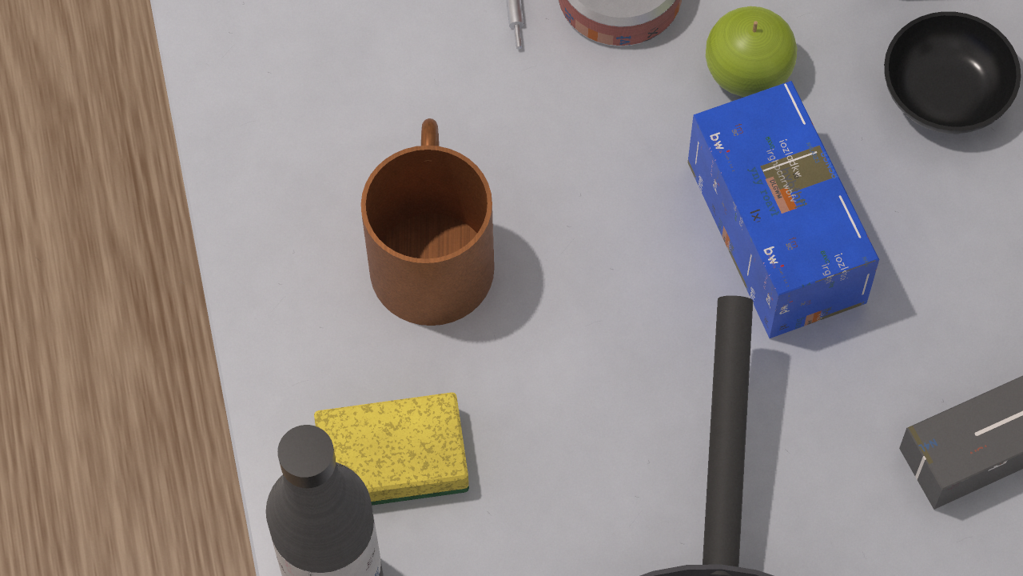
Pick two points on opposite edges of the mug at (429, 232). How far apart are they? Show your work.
True size ≈ 11.9 cm
Endpoints: (418, 146), (442, 324)
Size in pixels = √((442 − 418)² + (324 − 146)²) = 180 px
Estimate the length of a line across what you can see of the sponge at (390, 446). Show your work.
True size ≈ 6.2 cm
Endpoints: (385, 402), (398, 501)
Size in pixels = √((398 − 385)² + (501 − 402)²) = 100 px
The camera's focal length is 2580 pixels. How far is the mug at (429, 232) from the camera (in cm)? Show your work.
Depth = focal length × true size / size in pixels = 2580 × 11.9 / 180 = 170.6 cm
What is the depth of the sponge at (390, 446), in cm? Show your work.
Depth = focal length × true size / size in pixels = 2580 × 6.2 / 100 = 160.0 cm
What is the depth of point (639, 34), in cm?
173.1
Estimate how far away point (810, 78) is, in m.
1.74
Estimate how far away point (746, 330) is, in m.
1.58
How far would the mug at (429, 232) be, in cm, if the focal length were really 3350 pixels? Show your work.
Depth = focal length × true size / size in pixels = 3350 × 11.9 / 180 = 221.5 cm
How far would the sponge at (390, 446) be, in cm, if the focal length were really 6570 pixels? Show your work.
Depth = focal length × true size / size in pixels = 6570 × 6.2 / 100 = 407.3 cm
